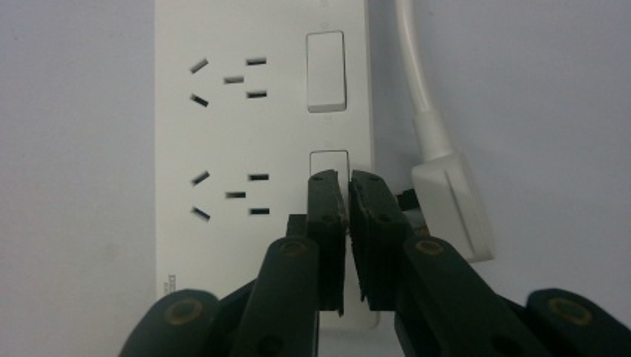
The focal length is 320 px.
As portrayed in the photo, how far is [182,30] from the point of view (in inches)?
5.05

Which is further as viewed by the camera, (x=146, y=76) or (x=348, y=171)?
(x=146, y=76)

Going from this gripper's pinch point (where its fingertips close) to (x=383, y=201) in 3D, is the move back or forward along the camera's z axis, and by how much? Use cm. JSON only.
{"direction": "back", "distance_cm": 3.4}

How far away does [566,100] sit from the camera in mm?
127

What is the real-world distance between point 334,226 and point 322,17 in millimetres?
84

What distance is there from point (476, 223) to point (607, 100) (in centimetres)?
8.3

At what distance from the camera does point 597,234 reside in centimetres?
12.4

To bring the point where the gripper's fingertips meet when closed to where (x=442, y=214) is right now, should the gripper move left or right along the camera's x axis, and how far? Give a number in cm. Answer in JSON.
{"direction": "right", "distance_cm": 3.1}

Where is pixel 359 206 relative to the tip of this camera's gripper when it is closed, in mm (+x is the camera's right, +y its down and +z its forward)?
(2, 0, -33)

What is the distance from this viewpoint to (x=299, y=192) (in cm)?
11.7

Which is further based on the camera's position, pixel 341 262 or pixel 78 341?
pixel 78 341

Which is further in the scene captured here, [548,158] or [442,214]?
[548,158]

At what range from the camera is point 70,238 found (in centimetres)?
16.0

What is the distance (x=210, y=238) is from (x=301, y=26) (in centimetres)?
8.7

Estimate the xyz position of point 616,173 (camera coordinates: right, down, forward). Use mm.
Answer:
(116, -2, 124)

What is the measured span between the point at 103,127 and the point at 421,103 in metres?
0.150

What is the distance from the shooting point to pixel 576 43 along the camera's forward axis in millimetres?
127

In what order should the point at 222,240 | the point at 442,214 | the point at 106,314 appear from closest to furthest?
the point at 442,214 → the point at 222,240 → the point at 106,314

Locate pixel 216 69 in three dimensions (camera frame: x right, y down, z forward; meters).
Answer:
(-0.038, -0.042, 0.125)

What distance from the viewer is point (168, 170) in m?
0.127

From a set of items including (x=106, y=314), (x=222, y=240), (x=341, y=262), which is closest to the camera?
(x=341, y=262)

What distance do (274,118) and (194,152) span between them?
1.35 inches

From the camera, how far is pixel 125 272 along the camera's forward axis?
0.154 metres

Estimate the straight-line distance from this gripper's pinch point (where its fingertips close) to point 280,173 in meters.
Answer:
0.024

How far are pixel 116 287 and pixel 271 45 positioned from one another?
0.440ft

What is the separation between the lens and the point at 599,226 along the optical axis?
12.4 cm

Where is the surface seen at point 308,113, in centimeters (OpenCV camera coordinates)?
(-0.2, -2.3, 11.8)
